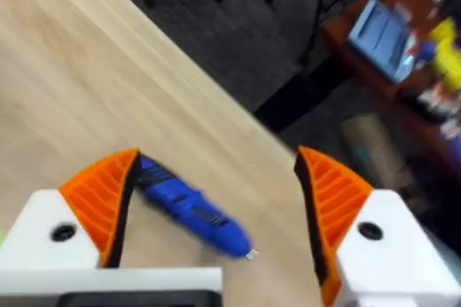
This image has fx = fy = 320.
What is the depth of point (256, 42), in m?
2.264
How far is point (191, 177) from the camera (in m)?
0.472
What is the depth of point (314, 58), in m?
2.419
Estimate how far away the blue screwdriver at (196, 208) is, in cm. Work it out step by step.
Physical span: about 4.3 cm
Edges: (184, 225), (204, 197)
Span in pixels = sqrt((204 - 184)^2 + (225 - 197)^2) = 34 px
Distance = focal length * physical span / span in pixels = 320 * 4.3 / 34 = 40.5 cm
